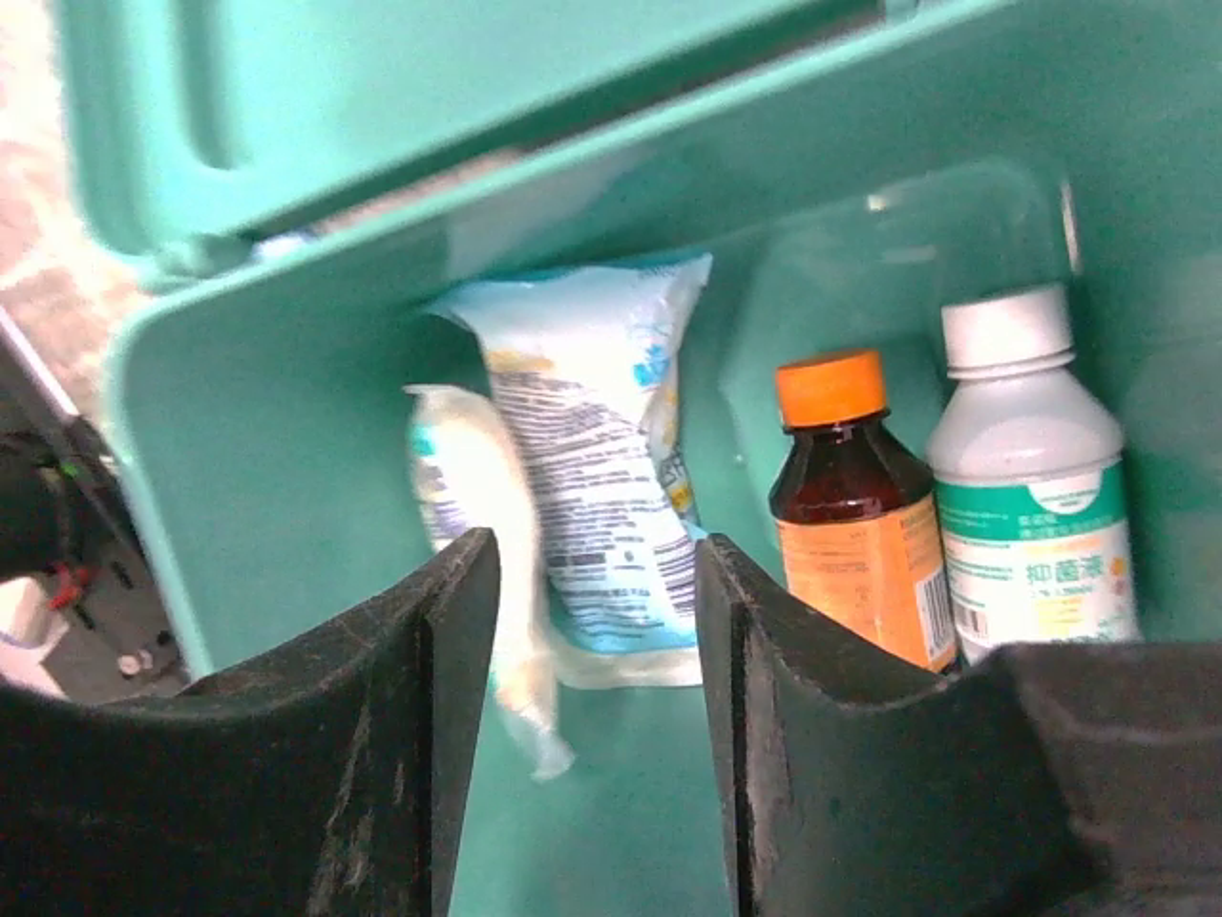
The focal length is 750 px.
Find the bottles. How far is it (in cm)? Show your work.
Pixel: (862, 507)
Opposite edges: (777, 530), (934, 504)
Size in the image = sqrt((934 - 777)^2 + (530 - 504)^2) = 159 px
Actual size: about 4.1 cm
Distance = focal length * actual size / size in the image = 750 * 4.1 / 159 = 19.3 cm
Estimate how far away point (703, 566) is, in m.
0.138
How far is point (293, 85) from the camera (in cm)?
16.7
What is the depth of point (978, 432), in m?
0.186
